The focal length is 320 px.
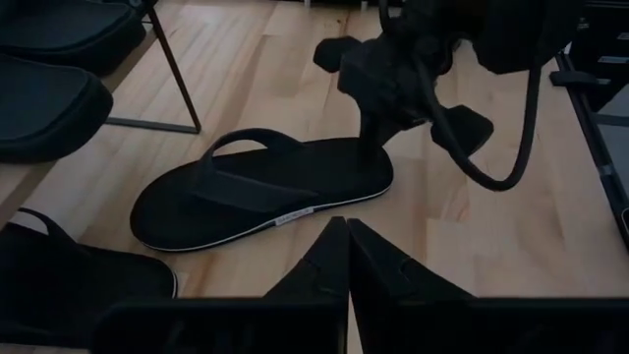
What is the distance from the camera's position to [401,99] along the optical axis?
260 mm

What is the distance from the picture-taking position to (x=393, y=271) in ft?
0.222

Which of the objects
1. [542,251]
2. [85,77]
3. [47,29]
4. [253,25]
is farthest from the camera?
[253,25]

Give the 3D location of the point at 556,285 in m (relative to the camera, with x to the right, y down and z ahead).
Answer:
(0.229, 0.101, 0.301)

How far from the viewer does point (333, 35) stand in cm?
55.3

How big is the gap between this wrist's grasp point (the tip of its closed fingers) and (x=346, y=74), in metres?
0.190

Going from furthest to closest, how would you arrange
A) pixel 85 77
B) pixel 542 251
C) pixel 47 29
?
pixel 542 251, pixel 47 29, pixel 85 77

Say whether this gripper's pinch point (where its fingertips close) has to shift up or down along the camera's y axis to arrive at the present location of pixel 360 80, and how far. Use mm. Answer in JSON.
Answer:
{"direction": "up", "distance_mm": 100}

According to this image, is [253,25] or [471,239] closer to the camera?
[471,239]

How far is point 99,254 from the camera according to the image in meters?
0.324

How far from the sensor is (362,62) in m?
0.256

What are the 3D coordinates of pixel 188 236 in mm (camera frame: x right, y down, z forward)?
(-135, 60, 334)

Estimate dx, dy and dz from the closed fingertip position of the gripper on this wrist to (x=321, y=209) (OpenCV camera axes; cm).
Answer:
(-0.4, 1.5, 24.8)

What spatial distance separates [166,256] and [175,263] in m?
0.014

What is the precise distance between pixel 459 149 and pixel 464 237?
12.6 centimetres

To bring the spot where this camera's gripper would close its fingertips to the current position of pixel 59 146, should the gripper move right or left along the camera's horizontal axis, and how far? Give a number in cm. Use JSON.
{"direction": "left", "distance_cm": 17.7}

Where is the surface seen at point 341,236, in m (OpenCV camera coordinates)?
(0.007, 0.016, 0.089)

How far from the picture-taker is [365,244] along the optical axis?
8.3cm

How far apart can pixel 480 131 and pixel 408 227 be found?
0.124 m

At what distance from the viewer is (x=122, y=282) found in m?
0.308

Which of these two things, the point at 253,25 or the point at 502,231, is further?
the point at 253,25

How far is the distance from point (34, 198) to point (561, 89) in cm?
72.0

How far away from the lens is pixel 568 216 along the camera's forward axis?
13.41 inches

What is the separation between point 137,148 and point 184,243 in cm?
17.2

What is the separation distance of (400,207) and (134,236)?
0.962ft

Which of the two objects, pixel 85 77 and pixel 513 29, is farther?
pixel 85 77

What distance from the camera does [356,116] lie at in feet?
1.440
